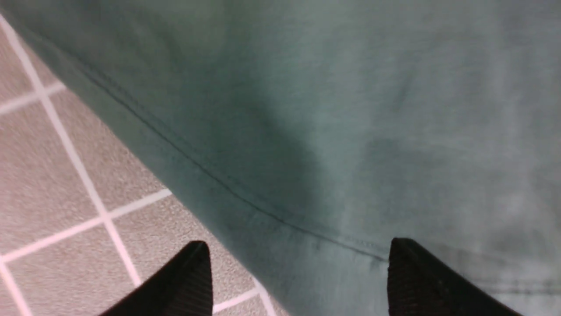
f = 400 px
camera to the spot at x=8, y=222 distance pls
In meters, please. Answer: 0.144 meters
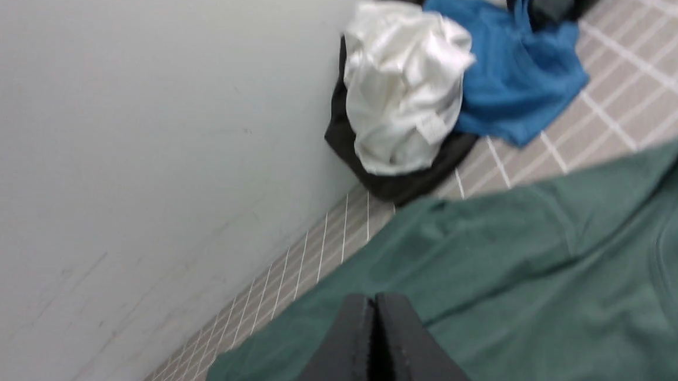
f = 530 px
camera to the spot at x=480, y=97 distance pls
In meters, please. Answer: 0.574 meters
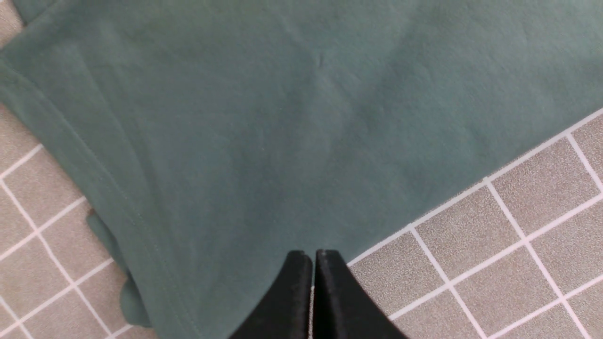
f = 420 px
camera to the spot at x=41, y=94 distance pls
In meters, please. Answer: 0.248 meters
